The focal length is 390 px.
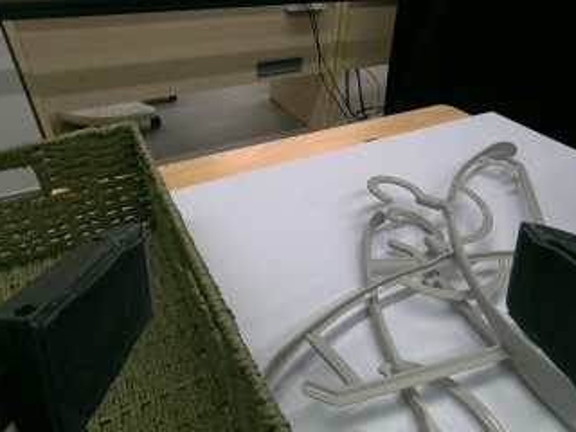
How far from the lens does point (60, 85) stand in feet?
4.136

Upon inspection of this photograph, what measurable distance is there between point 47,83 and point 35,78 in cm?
3.6

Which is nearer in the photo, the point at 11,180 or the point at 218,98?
the point at 11,180

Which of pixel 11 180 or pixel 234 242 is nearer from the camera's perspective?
pixel 234 242

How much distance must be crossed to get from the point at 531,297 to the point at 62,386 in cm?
9.3

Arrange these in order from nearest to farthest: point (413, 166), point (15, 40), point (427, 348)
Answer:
point (427, 348)
point (413, 166)
point (15, 40)

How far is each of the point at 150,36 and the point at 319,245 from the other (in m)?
1.223

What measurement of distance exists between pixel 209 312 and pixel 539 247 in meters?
0.147

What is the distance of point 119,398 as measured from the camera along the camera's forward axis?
0.861 ft

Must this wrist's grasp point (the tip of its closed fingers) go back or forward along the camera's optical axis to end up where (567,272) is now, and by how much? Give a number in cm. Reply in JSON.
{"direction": "back", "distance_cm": 3.8}

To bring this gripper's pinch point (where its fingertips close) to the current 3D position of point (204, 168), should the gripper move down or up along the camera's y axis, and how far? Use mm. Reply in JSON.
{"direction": "up", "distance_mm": 74}

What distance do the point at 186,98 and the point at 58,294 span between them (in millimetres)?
2336

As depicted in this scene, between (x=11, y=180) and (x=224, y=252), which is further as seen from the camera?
(x=11, y=180)

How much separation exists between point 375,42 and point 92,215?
169.6 cm

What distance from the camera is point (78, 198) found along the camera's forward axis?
35.2cm

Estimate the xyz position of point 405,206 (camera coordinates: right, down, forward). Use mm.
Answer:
(141, -12, 467)

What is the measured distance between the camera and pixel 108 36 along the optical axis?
1.257 metres

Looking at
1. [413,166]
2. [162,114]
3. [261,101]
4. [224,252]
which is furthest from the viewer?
[261,101]

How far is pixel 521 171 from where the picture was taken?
0.507 m

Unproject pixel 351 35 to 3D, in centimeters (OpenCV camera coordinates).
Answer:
(27.5, -78.0, 167.7)

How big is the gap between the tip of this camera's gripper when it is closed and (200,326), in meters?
0.186

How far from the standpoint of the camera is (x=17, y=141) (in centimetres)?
124.7

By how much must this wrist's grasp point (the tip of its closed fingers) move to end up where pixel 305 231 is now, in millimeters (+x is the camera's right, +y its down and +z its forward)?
(8, 9, 305)

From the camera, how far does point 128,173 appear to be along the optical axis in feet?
1.184

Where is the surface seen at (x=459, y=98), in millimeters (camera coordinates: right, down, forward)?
(641, -440, 1450)

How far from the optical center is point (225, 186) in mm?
481

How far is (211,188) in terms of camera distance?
477 mm
